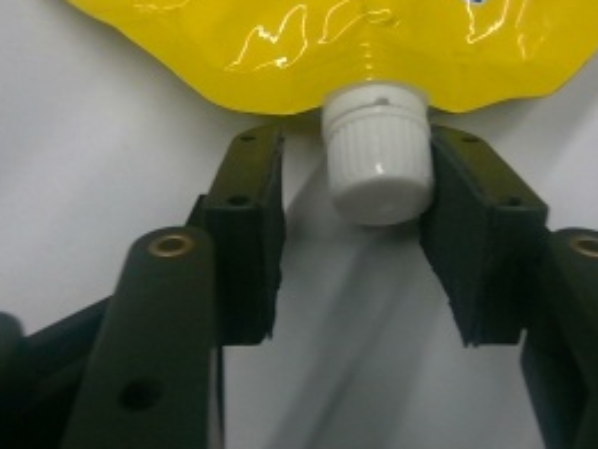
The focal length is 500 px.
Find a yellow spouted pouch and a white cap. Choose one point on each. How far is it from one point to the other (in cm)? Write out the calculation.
Yellow spouted pouch: pixel (381, 14), depth ≈ 10.2 cm
White cap: pixel (374, 113), depth ≈ 8.7 cm
Gap across the image ≈ 2.3 cm
Depth gap = 10.2 - 8.7 = 1.5 cm
Straight-line distance = sqrt(gap across the image^2 + depth gap^2) = sqrt(2.3^2 + 1.5^2) = 2.7 cm
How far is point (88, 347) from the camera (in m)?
0.064
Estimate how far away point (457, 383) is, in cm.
9.6
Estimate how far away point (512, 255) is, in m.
0.070
